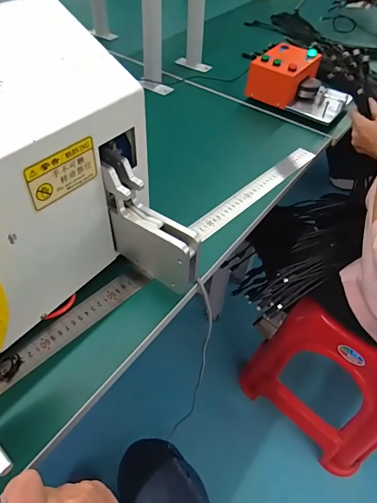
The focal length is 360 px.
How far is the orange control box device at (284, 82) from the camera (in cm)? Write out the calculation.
Edge pixels: (249, 64), (352, 99)
Actual span ≈ 24.8 cm
Span in the image = √((352 - 249)² + (99 - 64)²) = 109 px
Depth = focal length × actual span / span in the image = 360 × 24.8 / 109 = 81.9 cm
